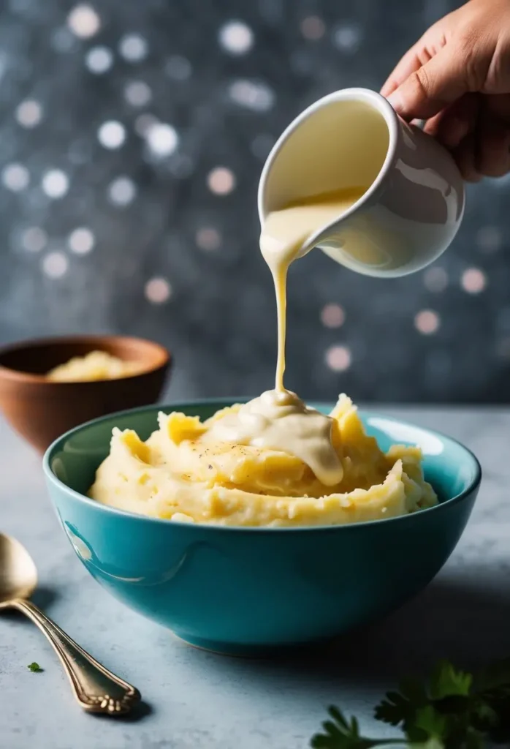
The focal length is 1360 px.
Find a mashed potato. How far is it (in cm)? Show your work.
Location: (256, 476)
Opposite edges: (98, 470), (430, 486)
Size in pixels = sqrt((430 - 98)^2 + (486 - 470)^2) = 332 px
True size: about 14.0 cm
Distance from the camera = focal length * true size / size in pixels = 1360 * 14.0 / 332 = 57.3 cm
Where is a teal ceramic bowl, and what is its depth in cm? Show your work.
Location: (259, 562)
Opposite edges: (70, 541), (447, 554)
Size in pixels = sqrt((447 - 70)^2 + (554 - 541)^2) = 377 px
True size: about 14.4 cm
Distance from the camera = focal length * true size / size in pixels = 1360 * 14.4 / 377 = 51.9 cm
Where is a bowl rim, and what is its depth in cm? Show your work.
Location: (252, 529)
Opposite edges: (42, 469), (479, 484)
Size in pixels = sqrt((479 - 42)^2 + (484 - 469)^2) = 437 px
True size: about 16.8 cm
Distance from the camera = focal length * true size / size in pixels = 1360 * 16.8 / 437 = 52.3 cm
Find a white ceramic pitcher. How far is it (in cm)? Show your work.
Location: (373, 163)
Opposite edges: (288, 127), (449, 243)
Size in pixels = sqrt((449 - 288)^2 + (243 - 127)^2) = 198 px
True size: about 9.0 cm
Distance from the camera = focal length * true size / size in pixels = 1360 * 9.0 / 198 = 61.8 cm
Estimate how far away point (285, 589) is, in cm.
50.8
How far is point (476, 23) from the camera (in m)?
0.64
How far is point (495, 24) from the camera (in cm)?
63.3
